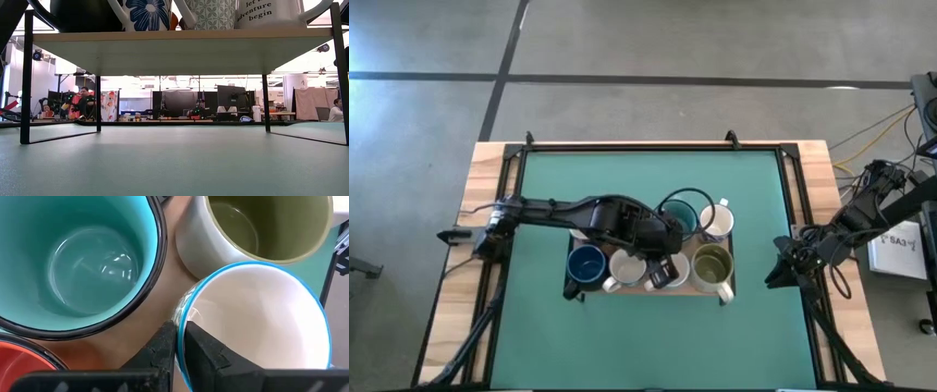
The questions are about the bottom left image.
### Should you shift left or right to be lined up with the white blue-edged mug at (256, 326)? Tell me briefly.
From the hand's current position, the white blue-edged mug at (256, 326) is to the right.

### Suppose you drive the end effector forward by 6.6 cm. Would you still come up short of the white blue-edged mug at (256, 326)?
no

